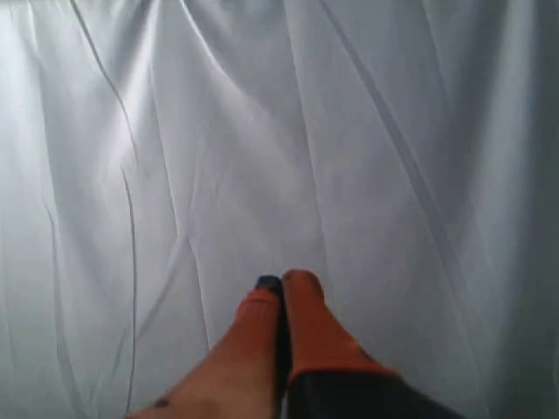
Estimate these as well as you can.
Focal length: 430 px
- Estimate the camera's range to the spot at pixel (333, 325).
- 8.9 cm
- Estimate the camera's range to the spot at pixel (272, 284).
- 10.9 cm
- Estimate the camera's range to the spot at pixel (319, 358).
- 7.6 cm
- Estimate the camera's range to the spot at pixel (305, 383).
- 6.9 cm
- Estimate the camera's range to the spot at pixel (258, 339).
- 8.3 cm
